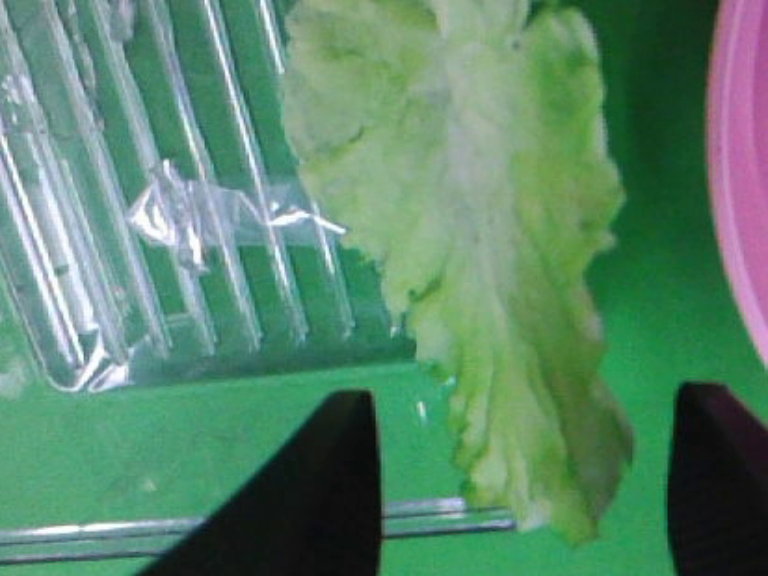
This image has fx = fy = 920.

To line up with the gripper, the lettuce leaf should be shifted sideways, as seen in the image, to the right.
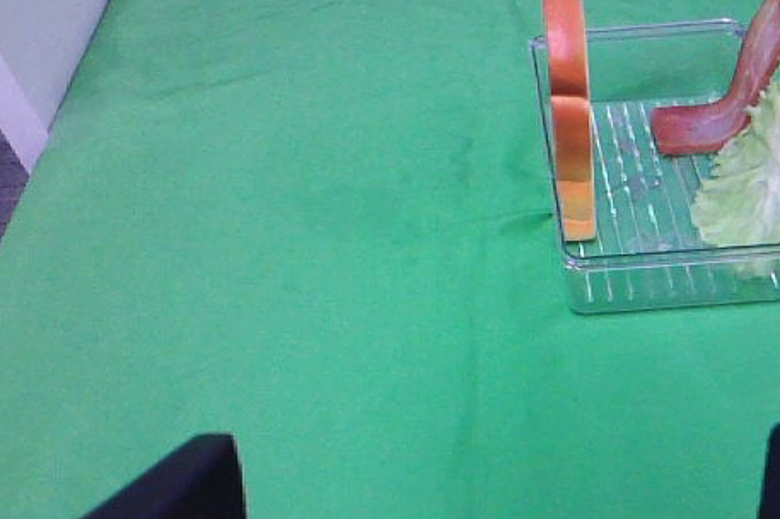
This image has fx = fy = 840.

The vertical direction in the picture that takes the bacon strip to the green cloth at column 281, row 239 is down.
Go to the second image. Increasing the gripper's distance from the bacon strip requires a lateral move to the left.
